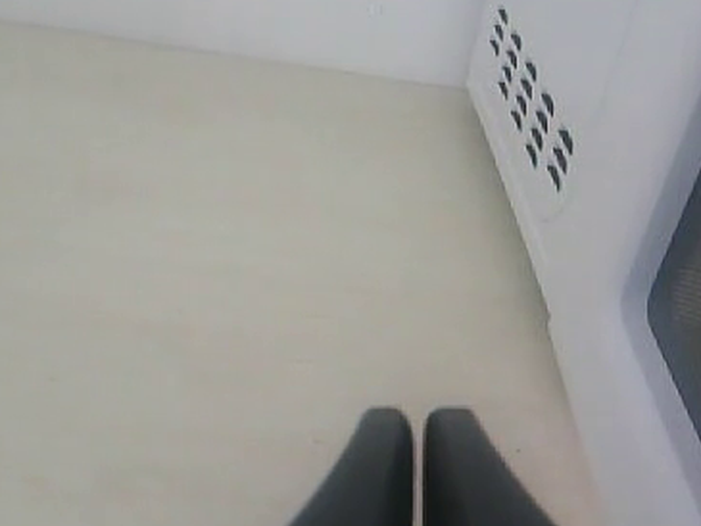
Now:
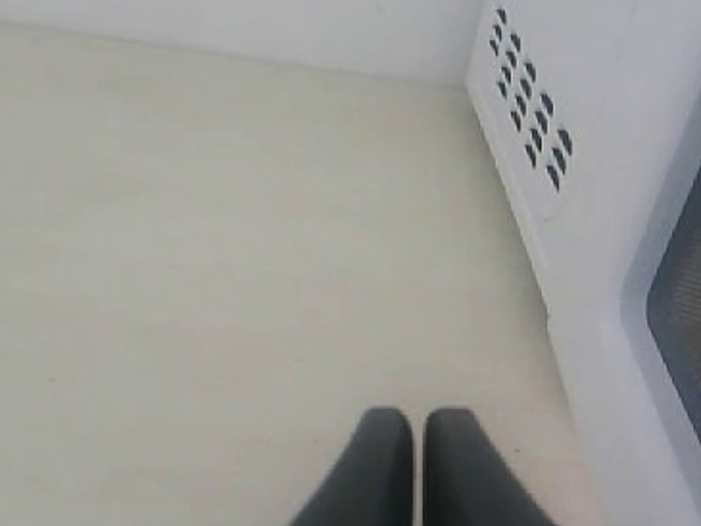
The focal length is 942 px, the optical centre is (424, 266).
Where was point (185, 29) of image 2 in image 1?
[185, 30]
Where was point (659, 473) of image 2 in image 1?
[660, 473]
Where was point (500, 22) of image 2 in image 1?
[501, 21]
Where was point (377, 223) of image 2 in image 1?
[378, 223]
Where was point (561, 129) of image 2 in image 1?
[562, 129]
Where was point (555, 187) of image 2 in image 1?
[557, 187]
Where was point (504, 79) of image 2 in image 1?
[504, 79]
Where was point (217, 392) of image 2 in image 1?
[219, 392]
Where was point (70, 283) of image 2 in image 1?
[71, 282]
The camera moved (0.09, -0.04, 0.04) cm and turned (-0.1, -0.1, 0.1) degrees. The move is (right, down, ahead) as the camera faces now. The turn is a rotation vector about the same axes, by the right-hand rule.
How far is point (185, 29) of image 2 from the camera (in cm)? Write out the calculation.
In image 1: (185, 30)
Lens distortion: small
Corrected for the turn = (185, 30) rotated by (0.1, 0.1, -0.1) degrees = (186, 29)
Disparity in x = 186 - 185 = 1 px, too small to triangulate
Depth by eye ≈ 63.4 cm
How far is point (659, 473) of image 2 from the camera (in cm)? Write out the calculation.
In image 1: (660, 473)
Lens distortion: small
Corrected for the turn = (660, 473) rotated by (0.1, 0.1, -0.1) degrees = (662, 471)
Disparity in x = 662 - 659 = 3 px, too small to triangulate
Depth by eye ≈ 32.1 cm
